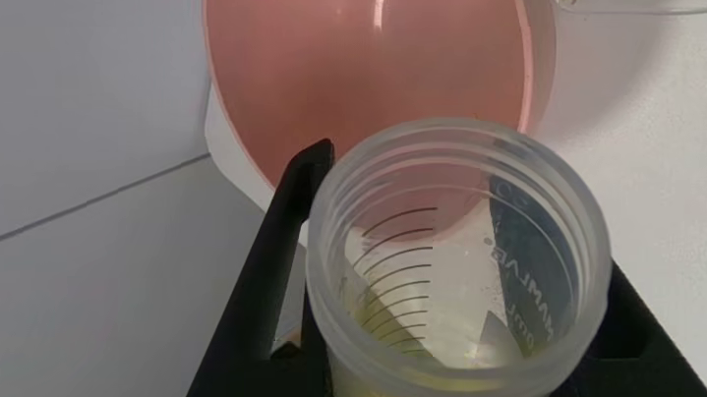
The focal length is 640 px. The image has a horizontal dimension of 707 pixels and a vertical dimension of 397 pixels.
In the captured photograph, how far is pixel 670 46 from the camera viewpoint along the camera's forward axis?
0.23m

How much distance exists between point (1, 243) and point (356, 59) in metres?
0.22

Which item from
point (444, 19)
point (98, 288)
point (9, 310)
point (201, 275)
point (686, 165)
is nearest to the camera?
point (686, 165)

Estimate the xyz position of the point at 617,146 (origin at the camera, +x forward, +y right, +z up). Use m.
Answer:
(0.255, 0.107, 0.021)

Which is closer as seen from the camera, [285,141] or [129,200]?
[285,141]

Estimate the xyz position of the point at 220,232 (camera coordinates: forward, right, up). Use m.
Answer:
(0.525, -0.109, -0.028)

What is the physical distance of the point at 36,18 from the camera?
11.14 inches

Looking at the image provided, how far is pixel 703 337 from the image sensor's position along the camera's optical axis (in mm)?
261

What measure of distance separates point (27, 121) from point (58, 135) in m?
0.02

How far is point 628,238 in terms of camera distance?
26.6 centimetres

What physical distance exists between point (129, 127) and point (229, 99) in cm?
11.8

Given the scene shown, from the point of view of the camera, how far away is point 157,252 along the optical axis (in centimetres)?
47.1

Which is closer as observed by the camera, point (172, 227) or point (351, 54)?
point (351, 54)

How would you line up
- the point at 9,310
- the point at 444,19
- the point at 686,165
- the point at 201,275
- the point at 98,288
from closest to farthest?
the point at 686,165, the point at 444,19, the point at 9,310, the point at 98,288, the point at 201,275

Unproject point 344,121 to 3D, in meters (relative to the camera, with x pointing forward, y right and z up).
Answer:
(0.299, -0.004, 0.036)

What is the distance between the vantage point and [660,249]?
0.26 meters

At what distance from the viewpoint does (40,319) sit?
40.7cm

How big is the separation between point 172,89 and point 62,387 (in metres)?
0.24

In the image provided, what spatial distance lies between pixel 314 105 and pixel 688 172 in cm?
16.1

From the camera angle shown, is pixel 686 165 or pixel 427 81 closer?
pixel 686 165

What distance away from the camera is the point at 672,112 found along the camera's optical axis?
237mm

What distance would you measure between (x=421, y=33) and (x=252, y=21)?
75 mm

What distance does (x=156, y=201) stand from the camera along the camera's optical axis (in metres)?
0.43
